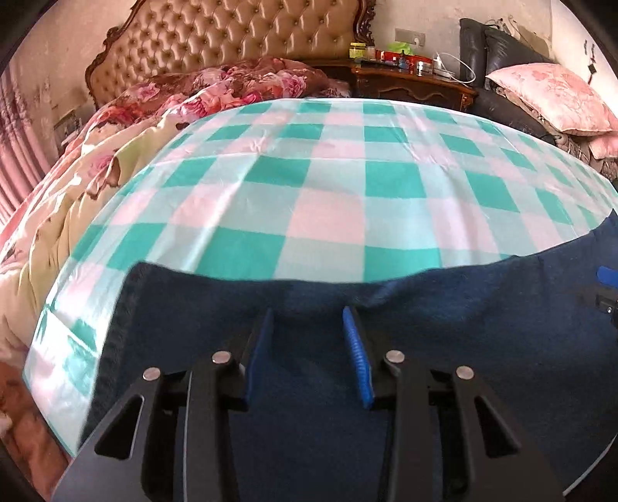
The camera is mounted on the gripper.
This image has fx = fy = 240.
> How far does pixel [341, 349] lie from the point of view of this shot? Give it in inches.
4.3 inches
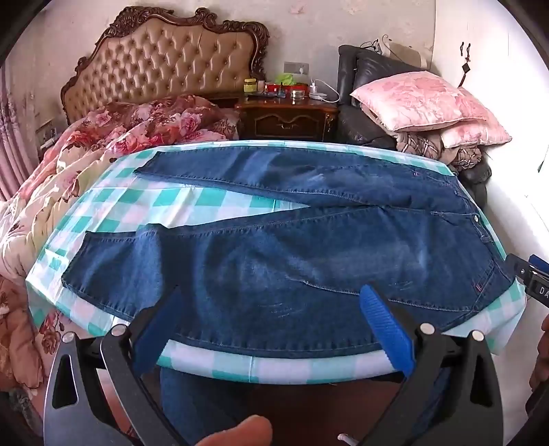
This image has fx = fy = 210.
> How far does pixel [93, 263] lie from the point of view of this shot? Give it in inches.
11.4 inches
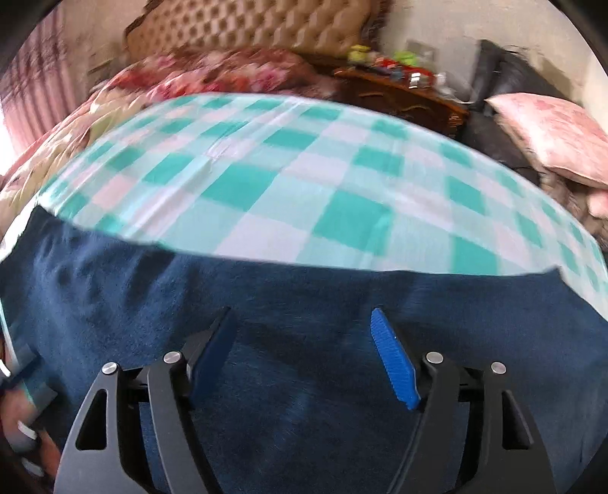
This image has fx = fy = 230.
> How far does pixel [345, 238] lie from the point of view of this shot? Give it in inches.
6.9 inches
